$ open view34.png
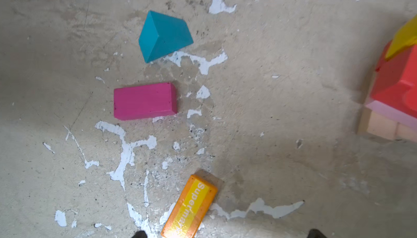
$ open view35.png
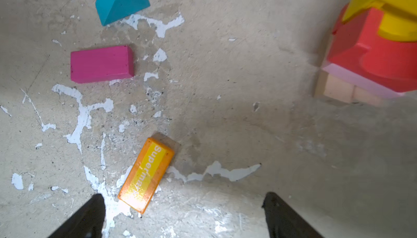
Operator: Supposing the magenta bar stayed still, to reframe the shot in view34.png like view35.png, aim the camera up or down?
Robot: down
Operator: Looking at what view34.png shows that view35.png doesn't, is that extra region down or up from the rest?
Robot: up
